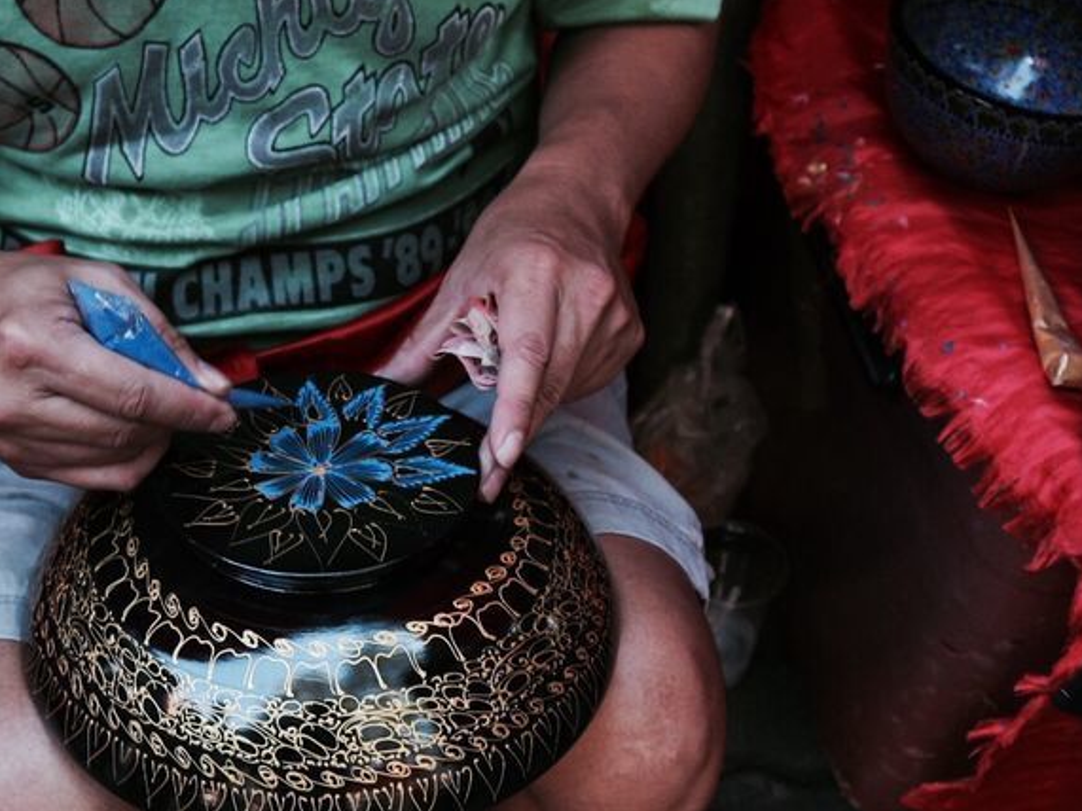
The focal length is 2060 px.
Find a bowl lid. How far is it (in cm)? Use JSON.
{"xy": [321, 486], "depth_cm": 79.9}
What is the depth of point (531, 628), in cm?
79.9
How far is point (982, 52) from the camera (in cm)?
109.8
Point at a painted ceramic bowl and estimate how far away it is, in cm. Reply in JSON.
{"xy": [321, 624], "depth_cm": 77.5}
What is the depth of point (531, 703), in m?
0.80
